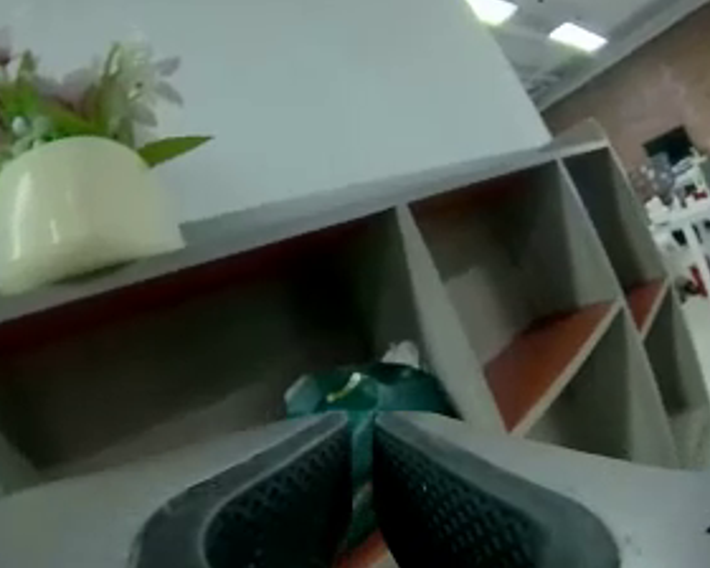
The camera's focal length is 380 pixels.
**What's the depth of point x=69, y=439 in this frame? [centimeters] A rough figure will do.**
That's 24 cm.

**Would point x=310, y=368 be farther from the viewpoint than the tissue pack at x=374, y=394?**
yes

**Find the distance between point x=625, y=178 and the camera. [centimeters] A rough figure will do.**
Around 58 cm.

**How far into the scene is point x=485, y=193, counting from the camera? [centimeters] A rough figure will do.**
It's 48 cm away.

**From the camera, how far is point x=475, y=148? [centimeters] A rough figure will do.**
That's 58 cm.

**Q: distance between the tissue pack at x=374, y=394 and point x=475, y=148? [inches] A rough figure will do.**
Somewhere around 19 in.

